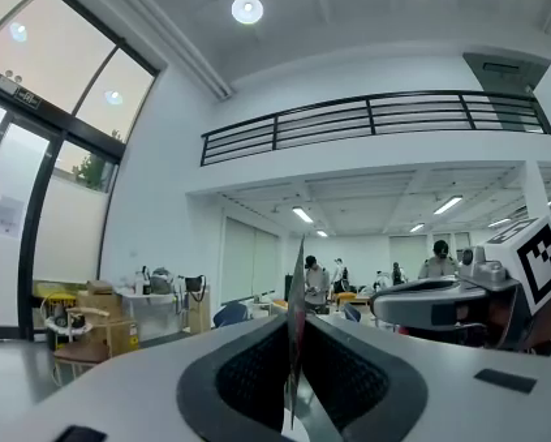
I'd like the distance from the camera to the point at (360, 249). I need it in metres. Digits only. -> 6.64
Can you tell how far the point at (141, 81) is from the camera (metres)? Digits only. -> 2.96
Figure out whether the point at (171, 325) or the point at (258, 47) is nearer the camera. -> point at (171, 325)
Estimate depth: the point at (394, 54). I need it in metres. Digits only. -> 2.80
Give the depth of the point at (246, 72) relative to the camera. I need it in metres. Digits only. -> 3.94
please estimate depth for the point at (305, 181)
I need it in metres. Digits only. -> 3.52
